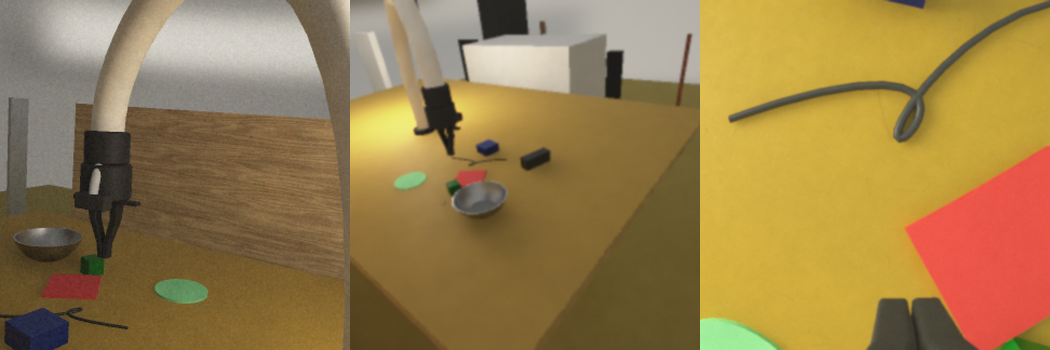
The distance between the camera and the tile @ x=1008, y=251 comes out to 15cm.
The point at x=764, y=226 lies at roughly 16cm from the camera.
The distance separating the tile @ x=1008, y=251 and the point at x=774, y=268 is roughly 12cm.
Taking depth into account, the point at x=930, y=201 and the point at x=830, y=137 are 6cm apart.
Measured in 3D, the distance from the point at x=764, y=226 to the point at x=1028, y=219 is 14cm.
The point at x=774, y=268 sits 16cm from the camera.
